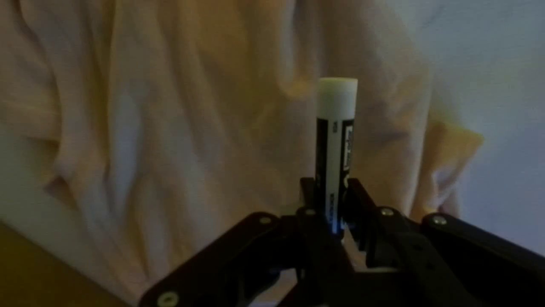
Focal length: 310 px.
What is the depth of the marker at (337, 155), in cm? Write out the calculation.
Physical size ≈ 1.6 cm
Opposite edges: (316, 154), (351, 157)
Size in pixels = √((351 − 316)² + (157 − 154)²) = 35 px
Distance from the camera = focal length × physical size ÷ size in pixels = 310 × 1.6 ÷ 35 = 14.2 cm
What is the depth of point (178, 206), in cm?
21.9
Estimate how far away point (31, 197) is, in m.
0.233
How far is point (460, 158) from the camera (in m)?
0.188
